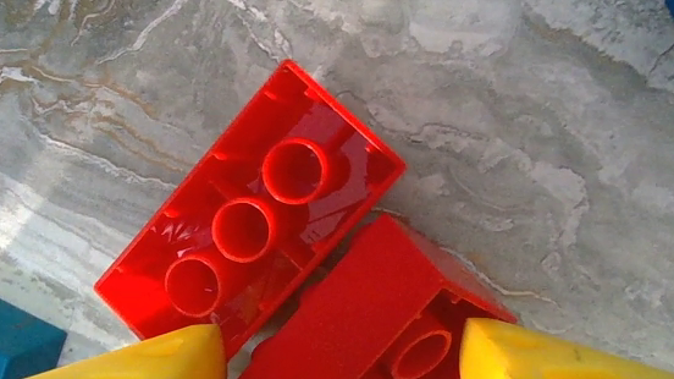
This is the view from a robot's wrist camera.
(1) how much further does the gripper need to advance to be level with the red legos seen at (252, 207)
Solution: 0.016 m
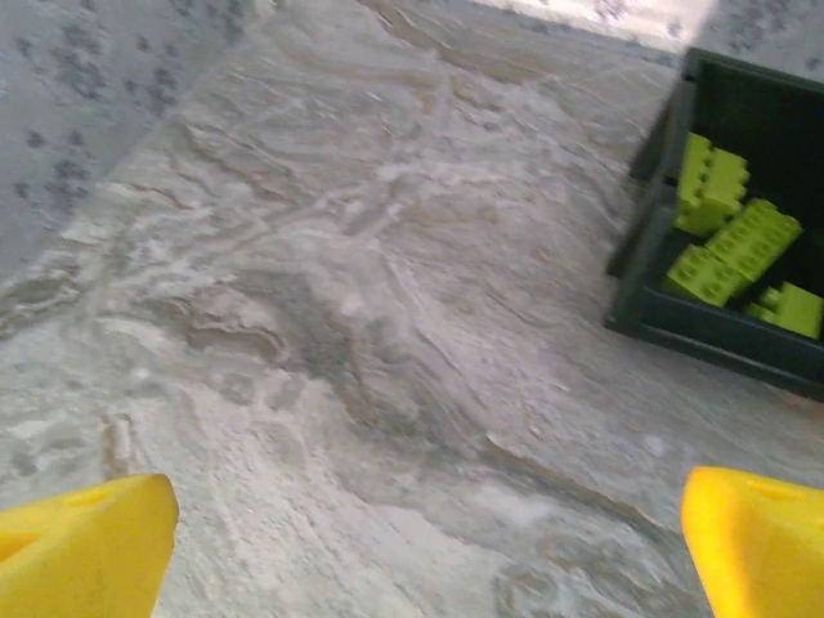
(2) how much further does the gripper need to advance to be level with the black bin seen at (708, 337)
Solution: 0.151 m
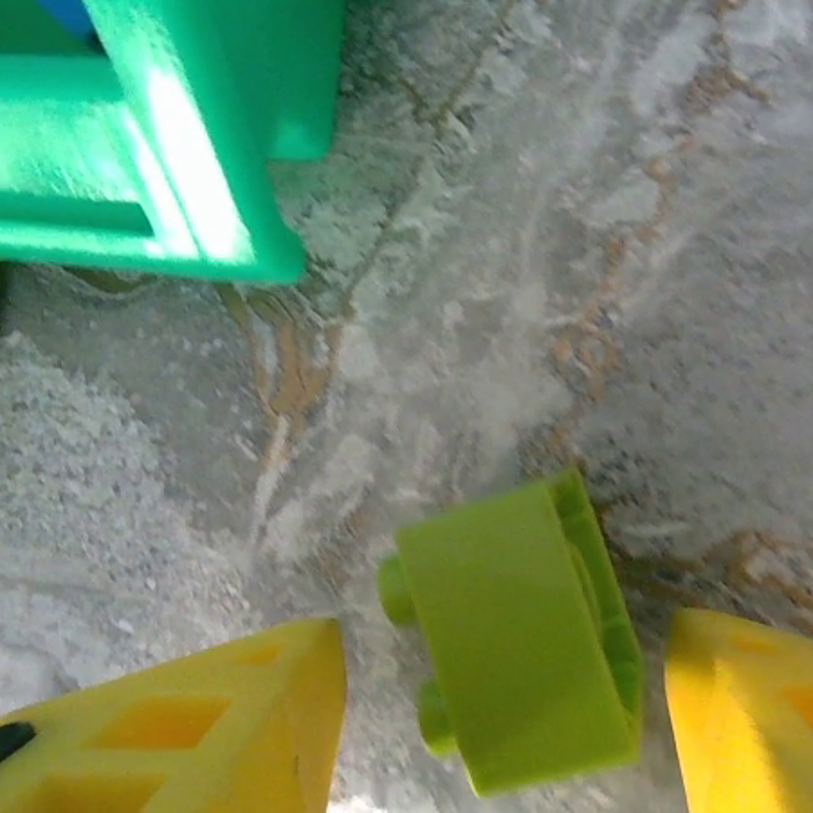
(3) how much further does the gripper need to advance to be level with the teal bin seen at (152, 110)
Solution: 0.009 m
